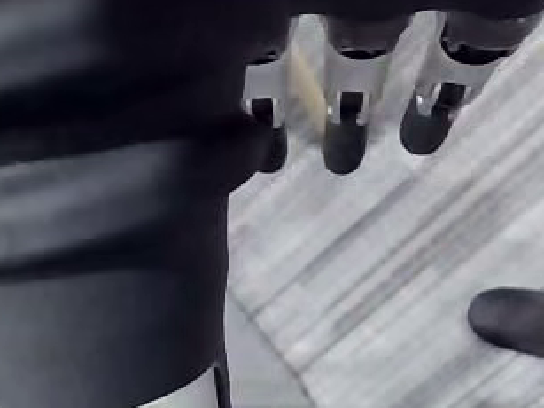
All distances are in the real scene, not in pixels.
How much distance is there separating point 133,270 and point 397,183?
2.058ft

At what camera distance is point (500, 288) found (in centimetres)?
57.9

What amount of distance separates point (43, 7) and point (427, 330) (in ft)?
1.994

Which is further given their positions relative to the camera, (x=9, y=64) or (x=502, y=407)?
(x=502, y=407)

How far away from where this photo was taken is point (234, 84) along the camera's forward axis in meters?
0.063

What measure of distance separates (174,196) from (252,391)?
0.534 m

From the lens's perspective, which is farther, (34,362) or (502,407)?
(502,407)

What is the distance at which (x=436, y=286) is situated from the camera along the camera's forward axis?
610 mm

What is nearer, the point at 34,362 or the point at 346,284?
the point at 34,362

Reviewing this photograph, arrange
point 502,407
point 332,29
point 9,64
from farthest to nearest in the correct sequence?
point 502,407 → point 332,29 → point 9,64

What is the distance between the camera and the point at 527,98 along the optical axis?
62.8 cm

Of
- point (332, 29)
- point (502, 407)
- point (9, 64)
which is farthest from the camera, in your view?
point (502, 407)

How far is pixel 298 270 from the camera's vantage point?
679 mm

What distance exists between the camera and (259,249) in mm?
709

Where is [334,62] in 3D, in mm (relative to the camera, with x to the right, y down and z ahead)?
(16, -37, 150)

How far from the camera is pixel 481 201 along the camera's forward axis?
0.617 m

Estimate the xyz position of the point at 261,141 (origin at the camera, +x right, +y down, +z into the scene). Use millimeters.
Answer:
(-1, -8, 70)

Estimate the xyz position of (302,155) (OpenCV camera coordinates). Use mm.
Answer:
(39, -62, 721)

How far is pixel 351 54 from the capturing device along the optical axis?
0.140m

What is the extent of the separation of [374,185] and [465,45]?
54.9 centimetres

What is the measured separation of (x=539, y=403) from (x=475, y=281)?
5.59 inches

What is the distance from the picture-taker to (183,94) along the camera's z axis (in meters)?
0.056

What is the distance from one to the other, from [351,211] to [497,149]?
0.174m
